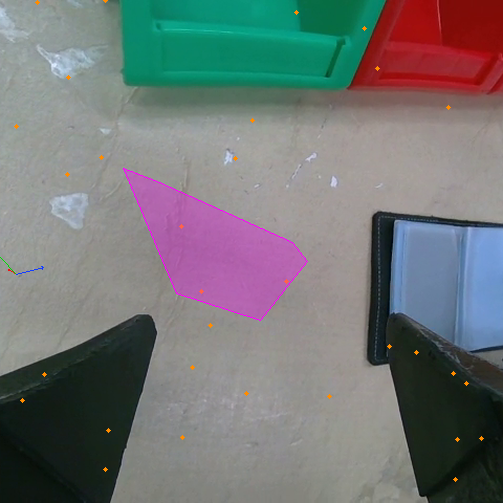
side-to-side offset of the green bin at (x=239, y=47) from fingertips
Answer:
15 mm to the left.
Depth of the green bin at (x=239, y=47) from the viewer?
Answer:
188 mm.
